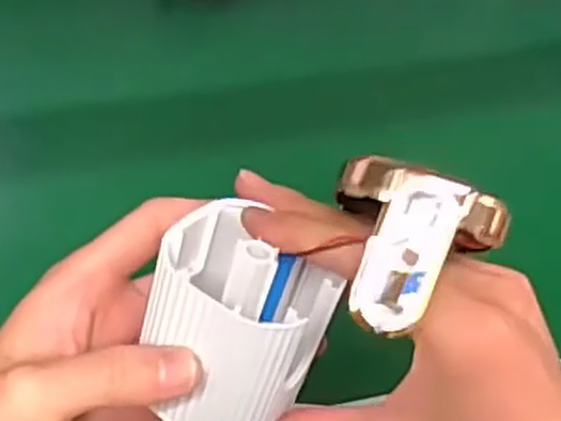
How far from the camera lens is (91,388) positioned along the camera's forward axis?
251 millimetres

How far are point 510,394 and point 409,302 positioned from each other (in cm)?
4.4

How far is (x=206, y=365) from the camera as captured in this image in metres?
0.257

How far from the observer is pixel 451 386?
0.255m

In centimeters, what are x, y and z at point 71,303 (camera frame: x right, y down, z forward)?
(-7.2, 3.2, 28.1)

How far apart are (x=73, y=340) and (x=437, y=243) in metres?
0.123

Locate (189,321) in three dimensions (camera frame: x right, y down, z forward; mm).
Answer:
(-28, 34, 254)

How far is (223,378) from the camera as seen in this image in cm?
25.9

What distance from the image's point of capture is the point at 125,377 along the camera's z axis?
0.828ft

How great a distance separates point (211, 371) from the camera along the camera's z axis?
0.849 feet

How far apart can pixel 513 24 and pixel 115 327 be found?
602mm

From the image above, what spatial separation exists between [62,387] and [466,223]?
131 mm

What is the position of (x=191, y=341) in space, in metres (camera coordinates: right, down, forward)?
(-0.028, 0.041, 0.257)

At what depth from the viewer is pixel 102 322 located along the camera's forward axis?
29.2 cm

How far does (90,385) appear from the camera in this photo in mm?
251

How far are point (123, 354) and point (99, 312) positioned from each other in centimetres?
4.0

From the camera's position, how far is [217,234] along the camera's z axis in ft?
0.941
